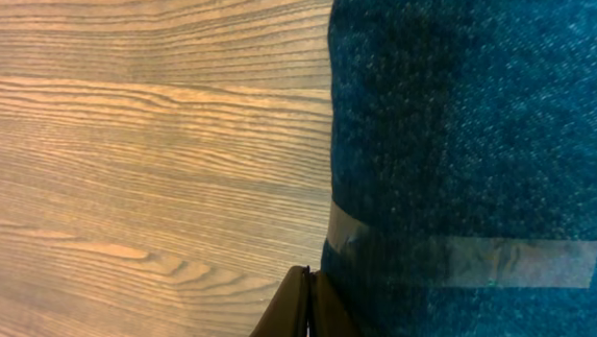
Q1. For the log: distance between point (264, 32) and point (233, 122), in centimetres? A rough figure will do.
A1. 7

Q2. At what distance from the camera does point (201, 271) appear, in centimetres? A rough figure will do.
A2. 32

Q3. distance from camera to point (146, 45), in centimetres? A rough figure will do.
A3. 26

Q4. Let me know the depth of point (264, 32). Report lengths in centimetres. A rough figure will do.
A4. 23

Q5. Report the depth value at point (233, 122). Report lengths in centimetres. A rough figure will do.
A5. 26

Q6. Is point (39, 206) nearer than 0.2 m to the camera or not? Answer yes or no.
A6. No.

